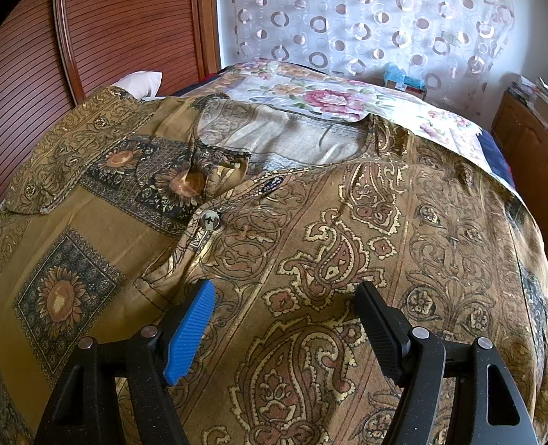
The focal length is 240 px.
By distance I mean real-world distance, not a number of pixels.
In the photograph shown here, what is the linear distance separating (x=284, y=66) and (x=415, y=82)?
0.962 metres

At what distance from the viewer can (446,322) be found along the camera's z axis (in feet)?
0.375

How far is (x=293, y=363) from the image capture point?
10.7 cm

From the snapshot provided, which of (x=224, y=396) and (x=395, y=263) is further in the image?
(x=395, y=263)

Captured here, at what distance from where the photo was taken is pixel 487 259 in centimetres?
14.0

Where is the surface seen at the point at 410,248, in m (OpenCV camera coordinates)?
(0.093, 0.018, 0.146)

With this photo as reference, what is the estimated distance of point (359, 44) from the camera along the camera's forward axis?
1.322 metres

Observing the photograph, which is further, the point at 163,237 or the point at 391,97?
the point at 391,97

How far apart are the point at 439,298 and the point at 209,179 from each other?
0.632 feet

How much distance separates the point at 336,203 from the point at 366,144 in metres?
0.095

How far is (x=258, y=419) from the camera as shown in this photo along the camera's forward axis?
0.295 feet

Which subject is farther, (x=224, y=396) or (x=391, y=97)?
(x=391, y=97)

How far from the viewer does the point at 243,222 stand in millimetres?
163

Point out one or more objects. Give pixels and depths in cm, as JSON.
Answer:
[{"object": "shirt", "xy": [326, 237], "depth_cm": 15.1}]

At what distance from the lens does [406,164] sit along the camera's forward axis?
20.2 cm

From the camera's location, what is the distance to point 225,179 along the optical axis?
192 mm

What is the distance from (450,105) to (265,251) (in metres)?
2.006

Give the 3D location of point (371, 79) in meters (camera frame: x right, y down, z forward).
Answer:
(0.721, -1.089, 1.491)
